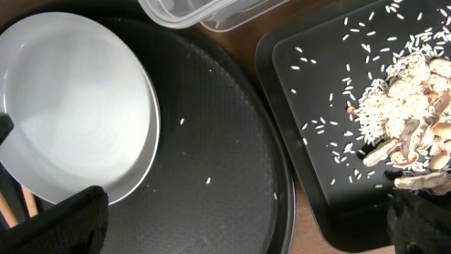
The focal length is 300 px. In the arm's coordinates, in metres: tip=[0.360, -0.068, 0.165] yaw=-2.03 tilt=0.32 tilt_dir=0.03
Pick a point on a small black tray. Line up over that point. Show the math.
Small black tray: pixel (350, 204)
Going straight down, the gripper lands at: (277, 107)
Offset right in the picture: about 0.067 m
Offset up in the picture: about -0.086 m
Picture right, in the arm's axes = (cos(yaw), sin(yaw)) = (cos(-2.03), sin(-2.03)) = (-0.443, -0.896)
Picture up, in the arm's axes = (-sin(yaw), cos(yaw)) = (0.896, -0.443)
Move = offset right * picture right + offset up * picture up = 0.067 * (-0.443, -0.896) + (-0.086) * (0.896, -0.443) = (-0.107, -0.022) m
Target = tip + move = (0.360, -0.068) + (-0.107, -0.022) = (0.253, -0.090) m
Distance to move = sqrt((-0.107)^2 + (-0.022)^2) = 0.109 m
Lined up before the move (within 0.02 m)? 0.109 >= 0.02, so no
